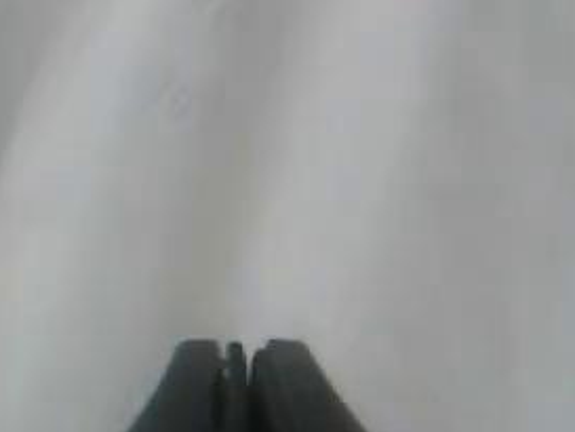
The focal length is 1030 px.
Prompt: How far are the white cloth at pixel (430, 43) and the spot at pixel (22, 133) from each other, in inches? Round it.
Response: 10 inches

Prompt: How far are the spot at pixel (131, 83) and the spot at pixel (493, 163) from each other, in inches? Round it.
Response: 10 inches

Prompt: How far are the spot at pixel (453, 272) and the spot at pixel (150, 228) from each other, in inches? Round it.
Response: 8 inches

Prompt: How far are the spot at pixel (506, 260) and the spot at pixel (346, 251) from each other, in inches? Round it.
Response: 4 inches

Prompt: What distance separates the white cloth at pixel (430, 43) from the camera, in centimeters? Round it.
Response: 66 centimeters

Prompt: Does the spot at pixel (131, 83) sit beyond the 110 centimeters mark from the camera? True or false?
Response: False

